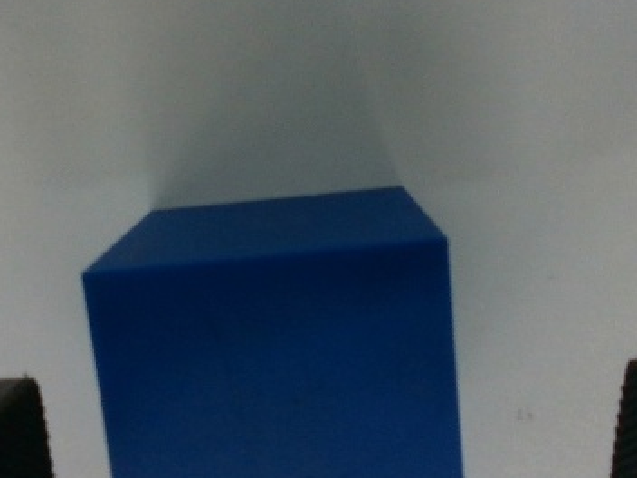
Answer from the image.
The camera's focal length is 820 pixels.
distance the surface at x=576, y=145 to the surface at x=612, y=314 = 3.6 centimeters
the surface at x=158, y=51 range from camera = 15.6 centimeters
camera-to-surface at x=78, y=352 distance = 16.5 centimeters
farthest of the surface at x=612, y=314 and the surface at x=143, y=428 = the surface at x=612, y=314
distance from camera to the surface at x=84, y=114 = 15.7 centimeters
